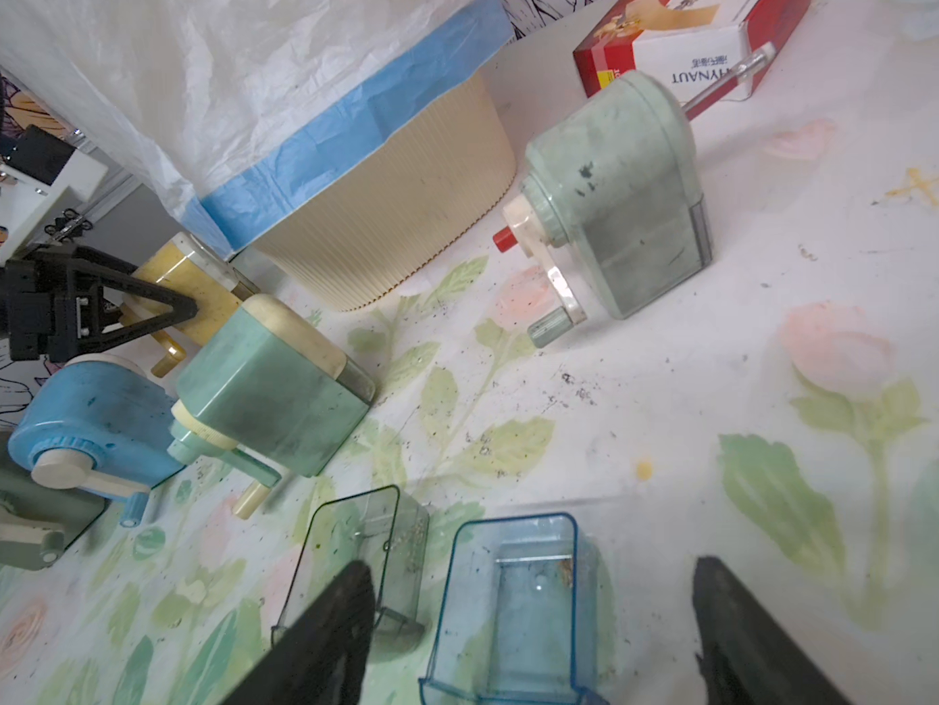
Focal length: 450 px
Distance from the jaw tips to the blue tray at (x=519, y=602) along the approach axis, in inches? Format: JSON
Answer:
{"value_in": 1.9}
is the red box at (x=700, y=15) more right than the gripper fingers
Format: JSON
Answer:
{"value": true}
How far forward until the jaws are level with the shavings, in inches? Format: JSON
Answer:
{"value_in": 4.9}
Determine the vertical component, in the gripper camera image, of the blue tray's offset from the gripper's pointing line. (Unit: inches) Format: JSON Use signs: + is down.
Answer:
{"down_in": 3.1}
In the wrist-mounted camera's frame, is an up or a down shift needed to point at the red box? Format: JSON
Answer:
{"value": "up"}
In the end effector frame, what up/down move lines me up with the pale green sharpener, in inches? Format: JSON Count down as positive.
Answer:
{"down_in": -1.6}
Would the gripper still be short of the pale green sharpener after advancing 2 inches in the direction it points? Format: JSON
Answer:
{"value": true}
